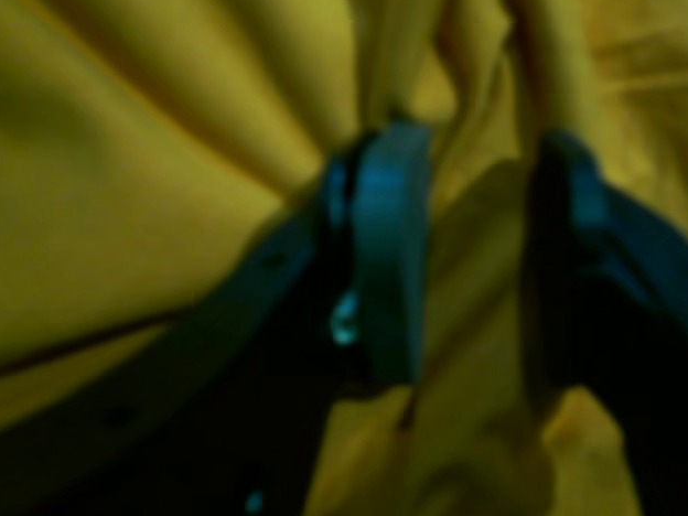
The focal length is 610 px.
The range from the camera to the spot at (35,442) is six centimetres.
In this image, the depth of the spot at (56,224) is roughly eleven centimetres.
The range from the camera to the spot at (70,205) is eleven centimetres.
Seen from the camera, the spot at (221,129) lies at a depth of eleven centimetres.
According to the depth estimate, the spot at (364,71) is eleven centimetres from the camera.
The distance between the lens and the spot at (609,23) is eleven centimetres.
